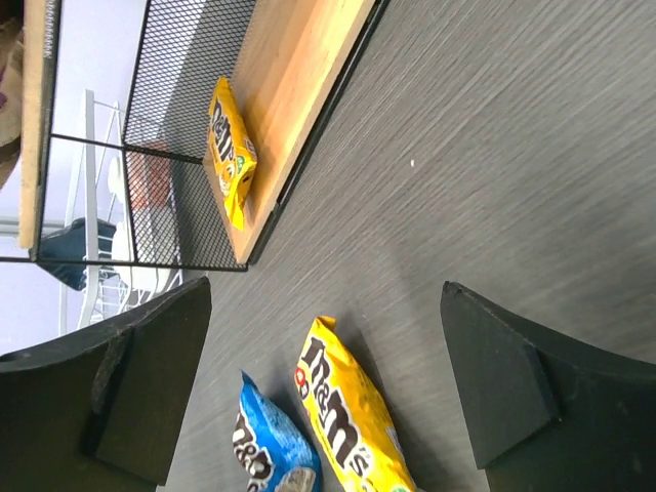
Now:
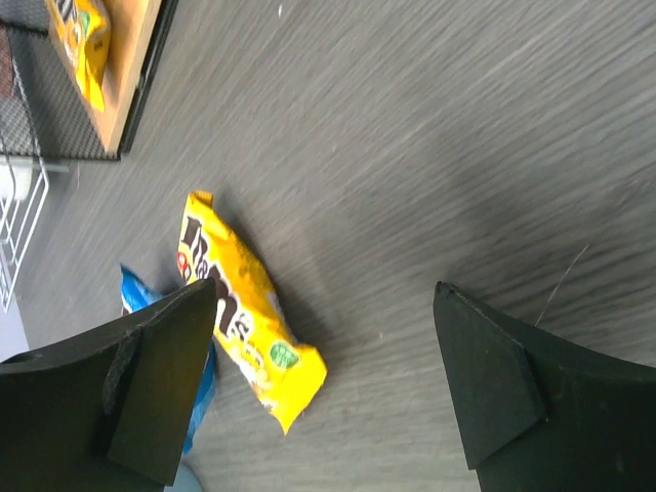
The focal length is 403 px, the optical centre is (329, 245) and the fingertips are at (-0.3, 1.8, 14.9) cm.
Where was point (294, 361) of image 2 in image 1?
out of view
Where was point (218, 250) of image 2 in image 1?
[340, 375]
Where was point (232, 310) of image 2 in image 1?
[352, 442]
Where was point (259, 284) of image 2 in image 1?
[379, 416]
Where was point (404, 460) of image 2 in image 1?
out of view
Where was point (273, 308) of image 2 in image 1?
[393, 445]
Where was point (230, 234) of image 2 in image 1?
[351, 360]
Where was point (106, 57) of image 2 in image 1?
[249, 187]
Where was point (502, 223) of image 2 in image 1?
out of view
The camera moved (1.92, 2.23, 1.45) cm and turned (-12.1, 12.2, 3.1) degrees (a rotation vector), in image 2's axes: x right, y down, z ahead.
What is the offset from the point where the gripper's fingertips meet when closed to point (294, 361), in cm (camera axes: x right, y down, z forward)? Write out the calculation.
In image 1: out of view, so can't triangulate
Depth by eye ≈ 18.0 cm
Right of the camera = (x - centre x) · depth / focal length = (294 - 329) · 18.0 / 403 = -1.6 cm
Down from the camera = (y - centre y) · depth / focal length = (361 - 245) · 18.0 / 403 = 5.2 cm
Offset = (right, down, depth) - fingertips = (-1.6, 5.2, 18.0) - (-0.3, 1.8, 14.9) = (-1.3, 3.4, 3.1) cm
Between the fingers? no
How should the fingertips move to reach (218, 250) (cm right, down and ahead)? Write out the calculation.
In image 1: (340, 375)
Lens distortion: small
With the camera's turn undone = (340, 375) rotated by (12.1, -12.2, -3.1) degrees = (259, 288)
Disparity in x = 259 - 218 = 41 px
Pixels from centre = 259 - 329 = -70 px
Depth = (focal length · move right - pixels from centre · move ahead) / disparity = (403 · 1.92 - (-70) · 1.45) / 41 = (773.76 - (-101.5)) / 41 = 875.26 / 41 = 21.3 cm
Right of the camera = (x - centre x) · depth / focal length = (218 - 329) · 21.3 / 403 = -5.9 cm
Down from the camera = (y - centre y) · depth / focal length = (250 - 245) · 21.3 / 403 = 0.3 cm
Offset = (right, down, depth) - fingertips = (-5.9, 0.3, 21.3) - (-0.3, 1.8, 14.9) = (-5.6, -1.5, 6.4) cm
Between the fingers? no
